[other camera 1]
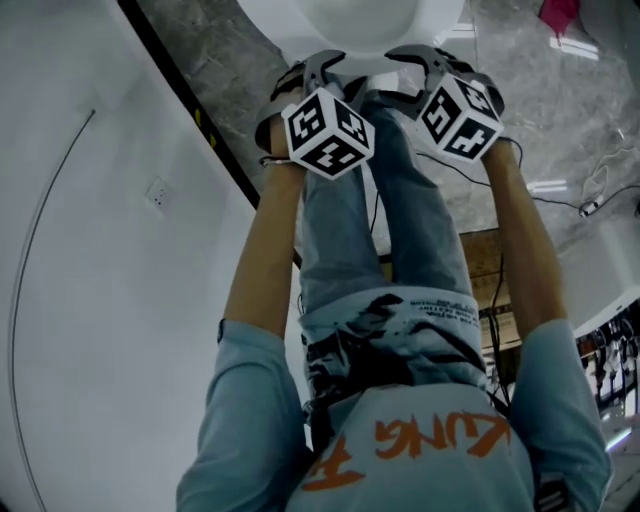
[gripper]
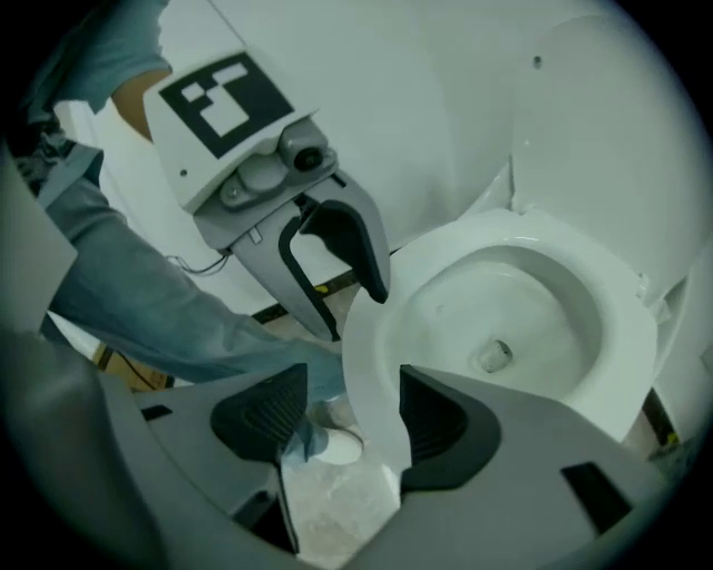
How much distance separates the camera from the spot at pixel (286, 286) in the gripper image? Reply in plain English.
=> Roughly 11.7 centimeters from the viewpoint.
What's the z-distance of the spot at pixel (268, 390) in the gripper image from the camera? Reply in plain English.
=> The camera is 4.3 centimeters from the spot at pixel (268, 390) in the gripper image.
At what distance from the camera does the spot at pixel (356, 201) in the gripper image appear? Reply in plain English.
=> It's 13.4 centimeters away.
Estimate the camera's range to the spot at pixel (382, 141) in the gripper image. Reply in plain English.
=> Looks like 58.4 centimeters.
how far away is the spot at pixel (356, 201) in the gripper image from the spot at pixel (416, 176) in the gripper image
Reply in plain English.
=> I'd say 76.5 centimeters.
